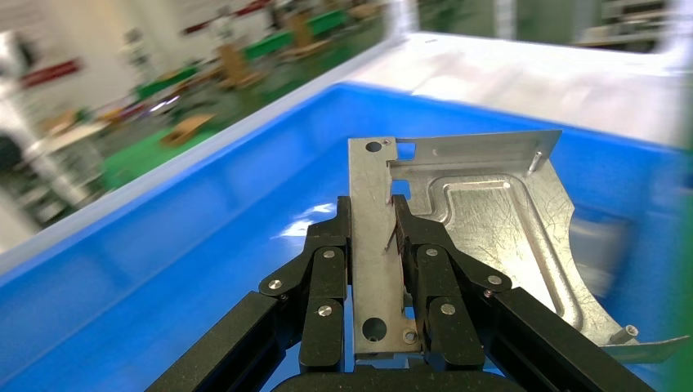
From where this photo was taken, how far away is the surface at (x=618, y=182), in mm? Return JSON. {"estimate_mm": 297}
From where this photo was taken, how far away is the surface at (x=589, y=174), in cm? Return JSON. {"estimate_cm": 31.1}
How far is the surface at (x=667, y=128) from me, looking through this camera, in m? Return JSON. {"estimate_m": 0.396}
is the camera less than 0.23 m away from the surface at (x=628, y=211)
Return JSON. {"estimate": false}
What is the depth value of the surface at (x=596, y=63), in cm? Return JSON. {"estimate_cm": 55.2}
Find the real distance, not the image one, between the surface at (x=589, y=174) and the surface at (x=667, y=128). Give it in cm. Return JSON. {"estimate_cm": 17.8}
